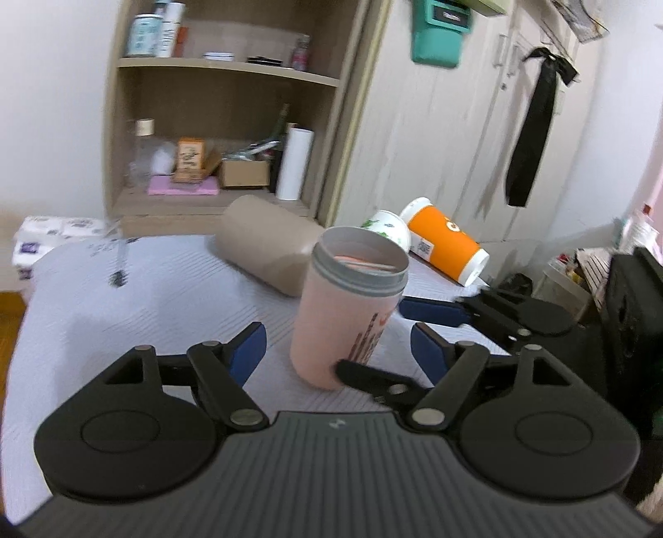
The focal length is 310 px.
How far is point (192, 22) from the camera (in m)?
0.569
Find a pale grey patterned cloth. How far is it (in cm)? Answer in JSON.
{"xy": [180, 297], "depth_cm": 26.3}
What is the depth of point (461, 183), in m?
0.793
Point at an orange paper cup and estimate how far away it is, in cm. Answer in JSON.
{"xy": [438, 240], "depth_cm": 42.1}
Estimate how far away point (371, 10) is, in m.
0.495
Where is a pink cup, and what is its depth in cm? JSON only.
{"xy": [348, 303], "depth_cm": 17.0}
